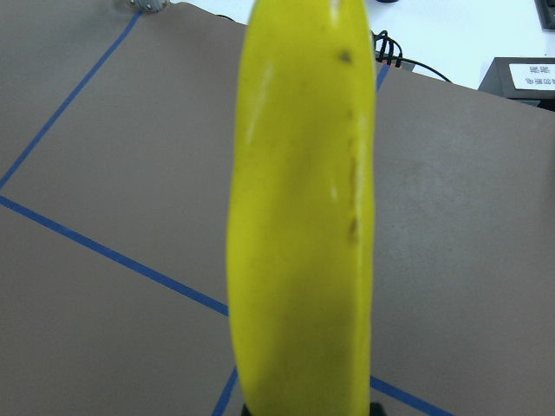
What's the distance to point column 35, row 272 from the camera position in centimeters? 47.0 centimeters
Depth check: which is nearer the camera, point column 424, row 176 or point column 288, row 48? point column 288, row 48
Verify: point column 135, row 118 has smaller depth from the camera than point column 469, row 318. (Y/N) N
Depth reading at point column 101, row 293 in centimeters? 45.2 centimeters
